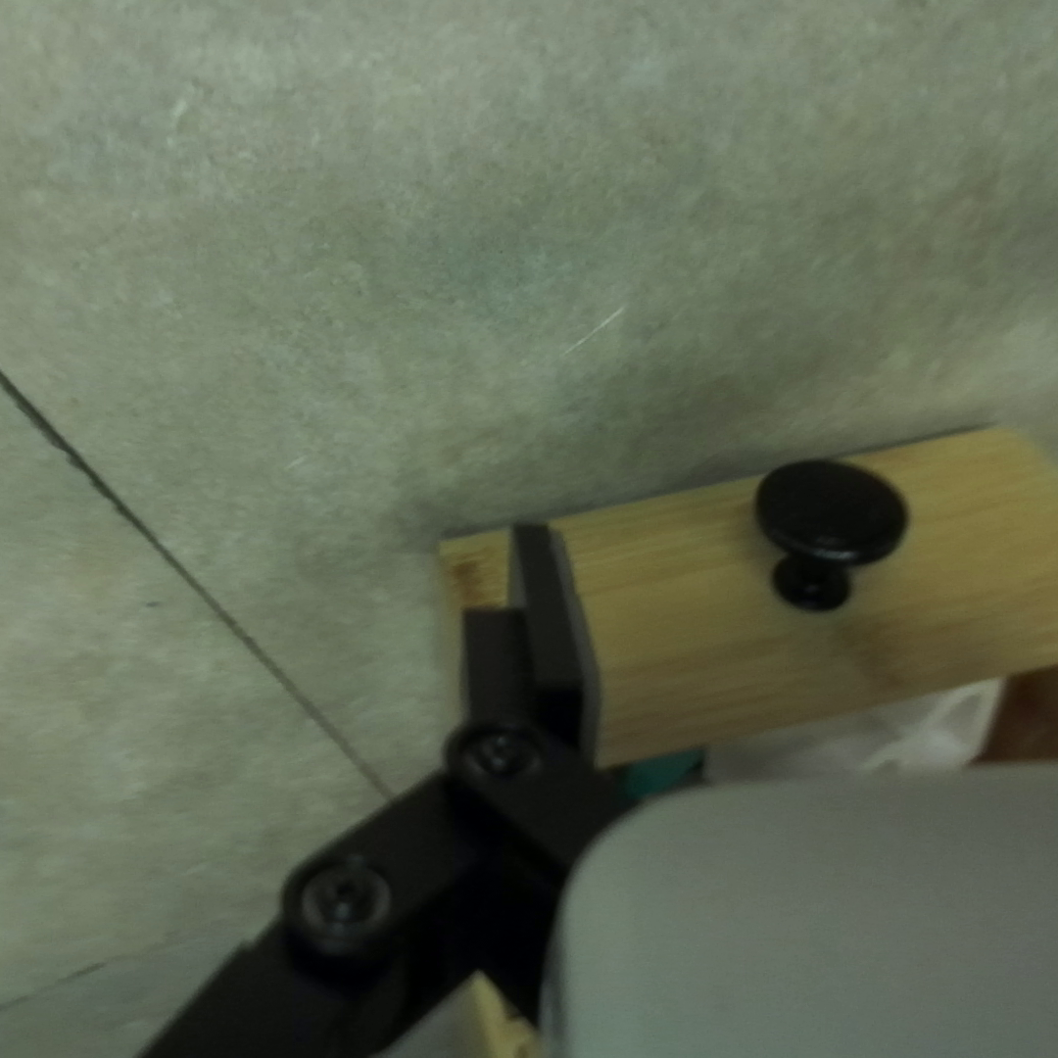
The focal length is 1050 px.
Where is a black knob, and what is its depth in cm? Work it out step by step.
Position in the image: (829, 508)
Endpoints: (776, 545), (906, 511)
Size in the image = sqrt((906 - 776)**2 + (545 - 511)**2) = 134 px
Physical size ~ 2.9 cm
Depth = focal length * physical size / size in the image = 1050 * 2.9 / 134 = 22.7 cm
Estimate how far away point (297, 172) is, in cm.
19.2
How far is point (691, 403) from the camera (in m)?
0.251
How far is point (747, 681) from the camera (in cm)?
21.7
